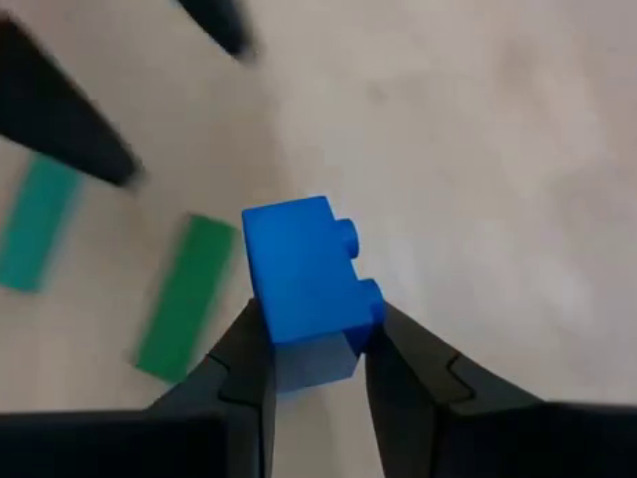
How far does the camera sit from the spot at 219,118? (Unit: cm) approx. 22.9 cm
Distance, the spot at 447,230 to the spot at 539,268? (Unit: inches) approx. 1.6 in
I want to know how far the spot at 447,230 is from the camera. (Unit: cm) approx. 20.2 cm
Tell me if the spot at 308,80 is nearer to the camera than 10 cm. no
